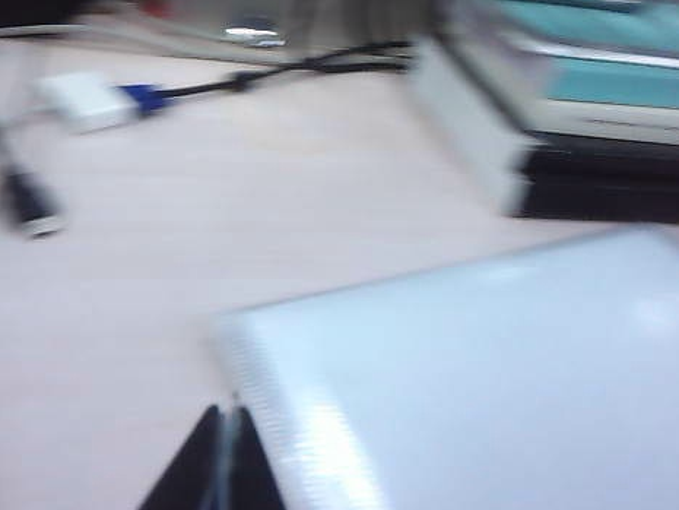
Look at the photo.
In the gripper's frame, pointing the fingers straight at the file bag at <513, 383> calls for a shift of 11.4 cm to the right and 16.6 cm down.
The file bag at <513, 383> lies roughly 26.0 cm from the fingertips.
